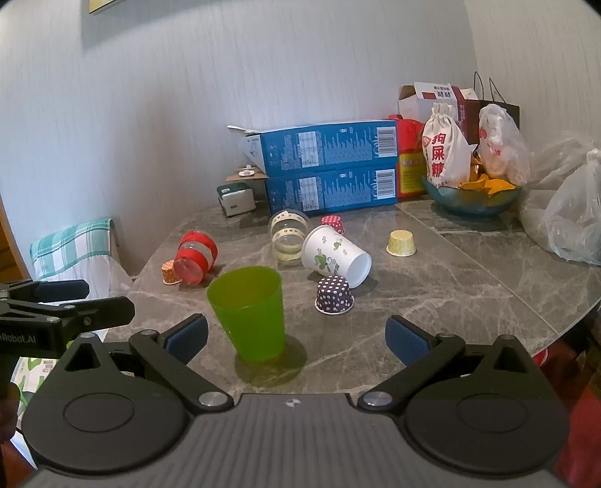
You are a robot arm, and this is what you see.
Prompt: Someone named the side of the red-banded jar that the white paper cup at (326, 253) is on and got it wrong. Which side did they name, right or left?
Response: left

Prompt: Suppose the picture is shown in a mirror. Does the red-banded jar then appear on the right?
Response: yes

Prompt: If you ran np.fliplr on the photo, which side would the bowl at (458, 200) appear on, right or left?
Response: left

